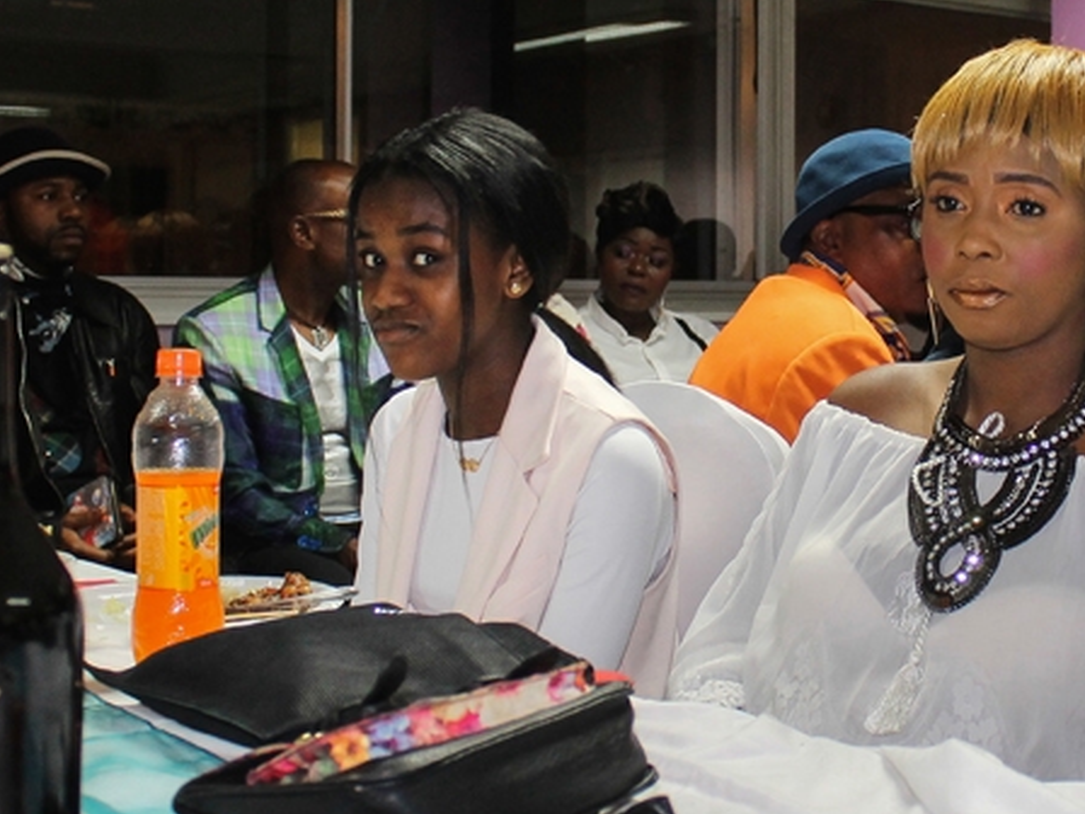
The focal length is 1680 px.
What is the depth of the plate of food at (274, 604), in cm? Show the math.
Edge pixels: (223, 598), (353, 589)
Physical span ≈ 16.1 cm
Span in pixels = √((353 - 223)² + (598 - 589)²) = 130 px
Depth = focal length · physical span / span in pixels = 1680 · 16.1 / 130 = 208.1 cm
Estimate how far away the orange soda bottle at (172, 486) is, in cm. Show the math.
Edge pixels: (176, 348), (176, 643)
Physical span ≈ 29.9 cm
Span in pixels = 643 - 348 = 295 px
Depth = focal length · physical span / span in pixels = 1680 · 29.9 / 295 = 170.3 cm
